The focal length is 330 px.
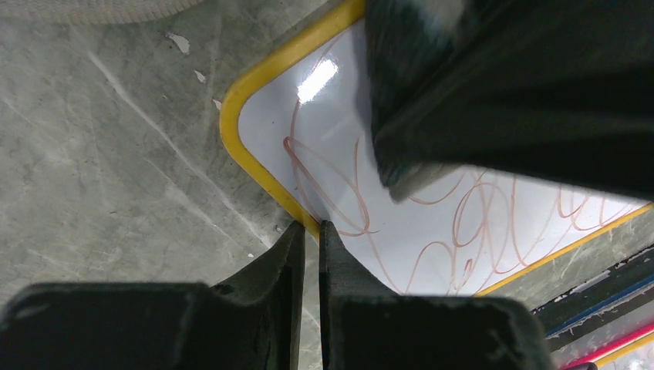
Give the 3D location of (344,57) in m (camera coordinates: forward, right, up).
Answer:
(0.107, 0.006, 0.042)

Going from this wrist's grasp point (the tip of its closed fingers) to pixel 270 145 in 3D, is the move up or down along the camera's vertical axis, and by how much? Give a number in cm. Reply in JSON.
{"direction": "up", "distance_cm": 3.2}

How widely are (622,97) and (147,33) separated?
0.371ft

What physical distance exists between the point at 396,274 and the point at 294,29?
141 mm

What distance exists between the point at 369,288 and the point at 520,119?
2.09 inches

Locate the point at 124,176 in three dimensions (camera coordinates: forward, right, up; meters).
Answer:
(0.116, -0.071, 0.004)

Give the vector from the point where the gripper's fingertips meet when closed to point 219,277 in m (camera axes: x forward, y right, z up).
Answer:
(0.011, -0.045, -0.026)

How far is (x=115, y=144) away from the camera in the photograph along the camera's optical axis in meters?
0.108

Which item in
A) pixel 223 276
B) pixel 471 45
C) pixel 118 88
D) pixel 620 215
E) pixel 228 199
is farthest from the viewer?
pixel 620 215

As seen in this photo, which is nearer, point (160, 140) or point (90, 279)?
point (160, 140)

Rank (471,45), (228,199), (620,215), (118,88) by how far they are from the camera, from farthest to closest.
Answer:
(620,215) → (228,199) → (118,88) → (471,45)

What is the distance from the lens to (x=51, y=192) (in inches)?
4.46

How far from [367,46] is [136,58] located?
6.8 centimetres

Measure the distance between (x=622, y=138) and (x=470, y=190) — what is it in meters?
0.089

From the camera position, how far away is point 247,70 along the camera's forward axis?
104 millimetres

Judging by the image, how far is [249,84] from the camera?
0.338 feet

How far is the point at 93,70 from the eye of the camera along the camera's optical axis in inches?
3.69

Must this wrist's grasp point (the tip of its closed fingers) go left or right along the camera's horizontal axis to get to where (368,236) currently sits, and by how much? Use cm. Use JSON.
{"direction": "right", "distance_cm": 2.7}

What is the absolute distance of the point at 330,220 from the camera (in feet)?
0.492

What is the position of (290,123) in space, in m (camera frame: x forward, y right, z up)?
(0.116, -0.012, 0.022)

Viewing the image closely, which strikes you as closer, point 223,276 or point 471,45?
point 471,45

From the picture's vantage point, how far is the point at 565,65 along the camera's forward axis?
0.211ft

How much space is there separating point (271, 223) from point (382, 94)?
7.4cm

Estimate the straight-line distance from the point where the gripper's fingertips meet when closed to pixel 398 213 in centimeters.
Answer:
4.1

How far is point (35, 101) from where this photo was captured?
3.74 inches

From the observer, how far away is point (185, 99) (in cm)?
10.5

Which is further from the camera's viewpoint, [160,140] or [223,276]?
[223,276]
